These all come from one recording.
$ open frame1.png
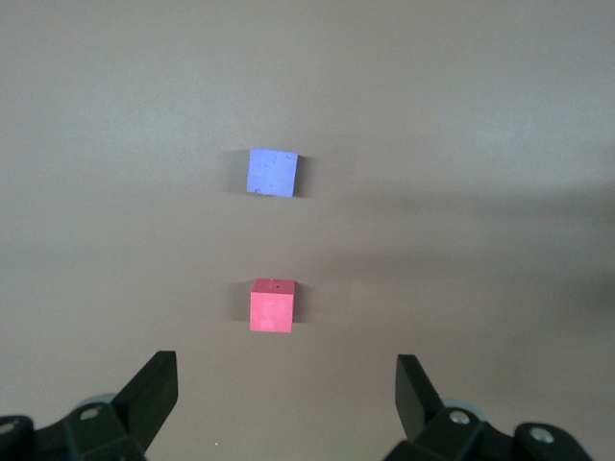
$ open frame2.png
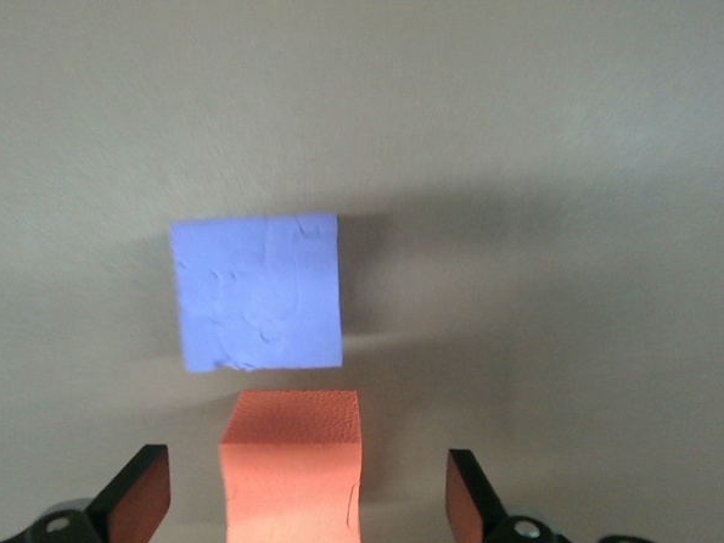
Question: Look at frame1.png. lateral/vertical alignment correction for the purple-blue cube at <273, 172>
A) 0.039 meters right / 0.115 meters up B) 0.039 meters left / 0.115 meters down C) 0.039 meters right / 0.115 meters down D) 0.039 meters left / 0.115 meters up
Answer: D

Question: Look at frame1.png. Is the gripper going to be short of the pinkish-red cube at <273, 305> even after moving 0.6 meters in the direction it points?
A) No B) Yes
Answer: A

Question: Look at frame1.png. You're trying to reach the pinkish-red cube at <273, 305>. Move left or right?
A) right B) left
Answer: B

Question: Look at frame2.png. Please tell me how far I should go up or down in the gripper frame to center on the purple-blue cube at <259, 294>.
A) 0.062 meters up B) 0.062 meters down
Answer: A

